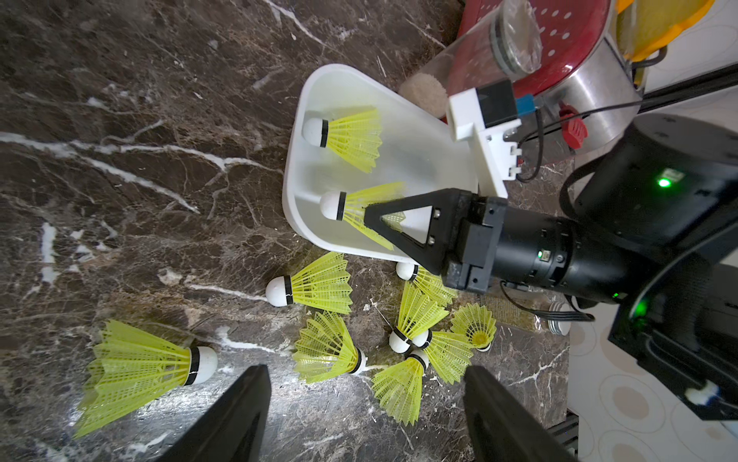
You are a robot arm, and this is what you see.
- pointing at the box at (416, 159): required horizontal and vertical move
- right by 7.3 cm; up by 0.6 cm
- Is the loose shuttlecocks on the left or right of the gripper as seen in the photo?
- left
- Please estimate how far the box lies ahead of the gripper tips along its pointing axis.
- 31.0 cm
